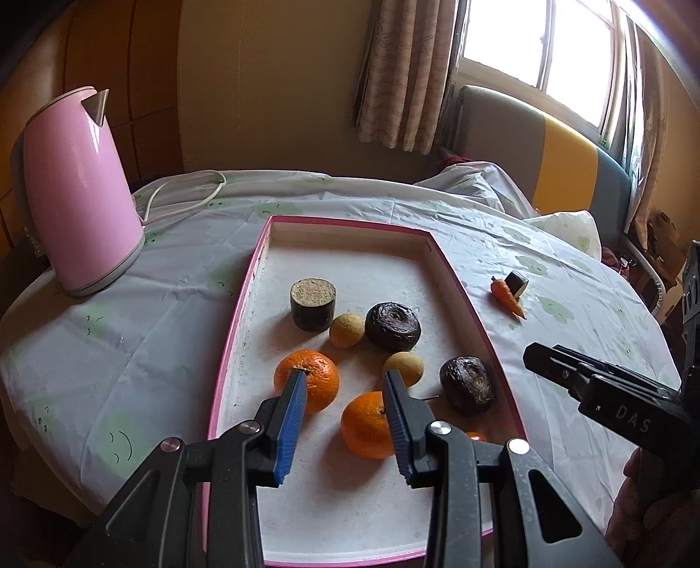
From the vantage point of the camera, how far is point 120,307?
205 mm

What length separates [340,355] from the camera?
19.7cm

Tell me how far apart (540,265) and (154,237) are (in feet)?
1.93

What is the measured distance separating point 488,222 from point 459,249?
5.94 inches

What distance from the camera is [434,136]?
2.927 feet

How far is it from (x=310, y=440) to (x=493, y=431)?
0.429ft

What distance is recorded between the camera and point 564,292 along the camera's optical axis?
0.31 metres

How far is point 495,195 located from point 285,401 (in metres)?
0.74

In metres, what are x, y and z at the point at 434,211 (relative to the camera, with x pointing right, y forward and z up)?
(0.147, 0.400, 0.152)

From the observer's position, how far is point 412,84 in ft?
2.43

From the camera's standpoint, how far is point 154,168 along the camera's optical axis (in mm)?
1051

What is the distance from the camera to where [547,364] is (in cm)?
12.4

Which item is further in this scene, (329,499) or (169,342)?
(169,342)

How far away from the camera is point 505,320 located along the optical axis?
25.4cm

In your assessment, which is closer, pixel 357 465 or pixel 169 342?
pixel 357 465

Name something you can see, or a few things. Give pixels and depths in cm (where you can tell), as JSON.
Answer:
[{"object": "pink-rimmed white tray", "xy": [244, 301], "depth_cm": 19.6}, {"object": "pink kettle", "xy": [74, 188]}, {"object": "white cord", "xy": [206, 201]}, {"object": "dark cut cylinder", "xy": [311, 303], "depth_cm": 19.4}]

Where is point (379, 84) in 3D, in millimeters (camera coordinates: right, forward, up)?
(140, 776, 860)
